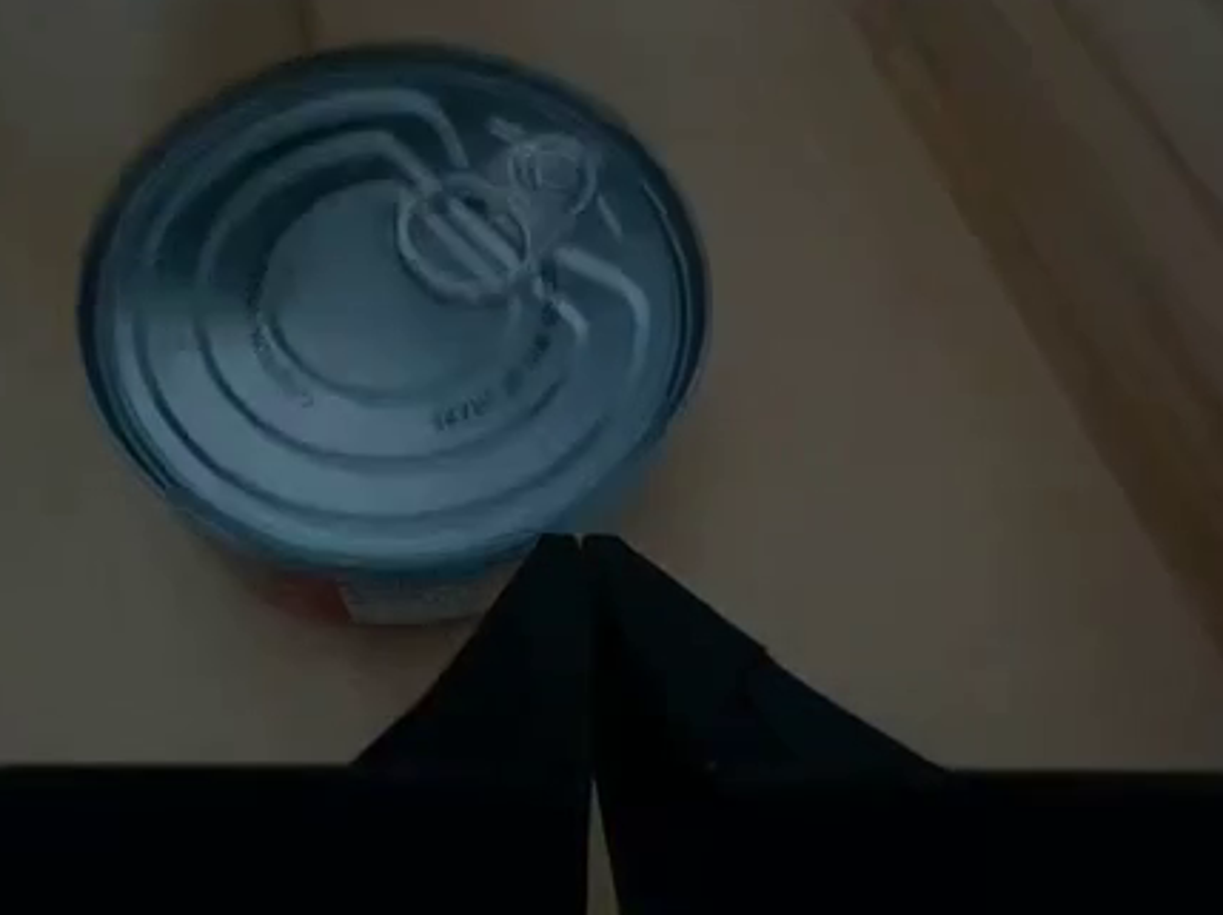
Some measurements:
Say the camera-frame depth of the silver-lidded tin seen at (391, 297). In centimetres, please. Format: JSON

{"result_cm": 12.3}

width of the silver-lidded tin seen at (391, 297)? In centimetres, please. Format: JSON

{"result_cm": 7.8}

